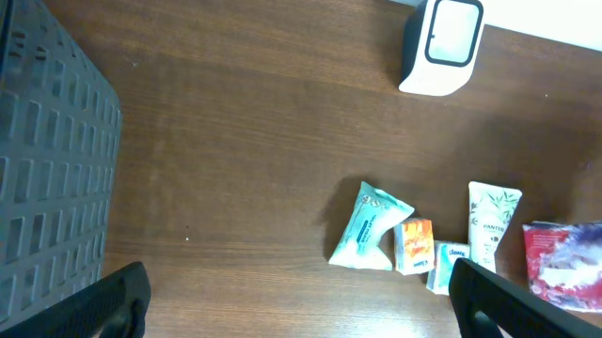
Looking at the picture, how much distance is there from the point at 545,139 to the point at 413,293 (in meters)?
0.352

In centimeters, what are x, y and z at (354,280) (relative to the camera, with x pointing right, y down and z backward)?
(7.6, 16.2, -44.6)

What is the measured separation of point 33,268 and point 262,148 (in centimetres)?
27.4

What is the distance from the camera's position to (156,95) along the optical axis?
40.6 cm

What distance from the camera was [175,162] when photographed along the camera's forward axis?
406 millimetres

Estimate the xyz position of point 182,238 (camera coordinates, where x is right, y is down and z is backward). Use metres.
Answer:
(-0.159, 0.092, -0.404)

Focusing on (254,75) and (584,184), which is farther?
(584,184)

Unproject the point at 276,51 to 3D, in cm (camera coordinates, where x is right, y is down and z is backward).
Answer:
(-3.8, -17.1, -44.0)

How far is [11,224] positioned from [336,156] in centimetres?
35.4

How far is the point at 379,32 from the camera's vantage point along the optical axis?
0.471 m

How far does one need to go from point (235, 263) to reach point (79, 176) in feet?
0.717

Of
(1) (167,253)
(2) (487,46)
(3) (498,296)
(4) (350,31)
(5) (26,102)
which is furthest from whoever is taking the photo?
(2) (487,46)

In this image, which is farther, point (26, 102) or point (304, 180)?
point (304, 180)

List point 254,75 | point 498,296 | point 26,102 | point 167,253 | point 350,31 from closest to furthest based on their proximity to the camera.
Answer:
1. point 498,296
2. point 26,102
3. point 167,253
4. point 254,75
5. point 350,31

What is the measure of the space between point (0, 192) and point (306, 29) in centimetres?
39.7

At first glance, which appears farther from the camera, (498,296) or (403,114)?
(403,114)

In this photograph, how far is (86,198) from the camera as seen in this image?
0.289 metres

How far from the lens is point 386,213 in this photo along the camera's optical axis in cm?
40.7

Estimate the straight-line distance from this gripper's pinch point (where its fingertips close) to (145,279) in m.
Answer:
0.049

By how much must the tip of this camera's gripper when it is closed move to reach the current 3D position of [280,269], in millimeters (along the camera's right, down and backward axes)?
(-29, 107, -332)

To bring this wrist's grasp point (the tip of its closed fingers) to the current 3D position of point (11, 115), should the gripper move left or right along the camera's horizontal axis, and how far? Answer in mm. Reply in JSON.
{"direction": "left", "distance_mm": 162}

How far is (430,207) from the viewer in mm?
475

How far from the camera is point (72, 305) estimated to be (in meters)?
0.067

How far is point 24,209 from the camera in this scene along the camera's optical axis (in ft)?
0.630

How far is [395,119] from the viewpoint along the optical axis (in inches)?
18.51

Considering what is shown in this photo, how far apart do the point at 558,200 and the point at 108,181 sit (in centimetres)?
69.4

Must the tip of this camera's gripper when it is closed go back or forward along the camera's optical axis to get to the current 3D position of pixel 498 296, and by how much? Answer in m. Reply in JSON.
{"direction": "back", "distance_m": 0.022}
